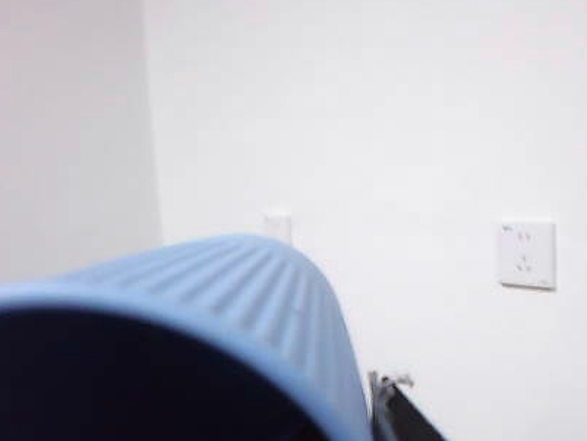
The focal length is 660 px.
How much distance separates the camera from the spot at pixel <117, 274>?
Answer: 110 mm
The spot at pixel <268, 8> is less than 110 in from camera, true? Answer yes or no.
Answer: yes
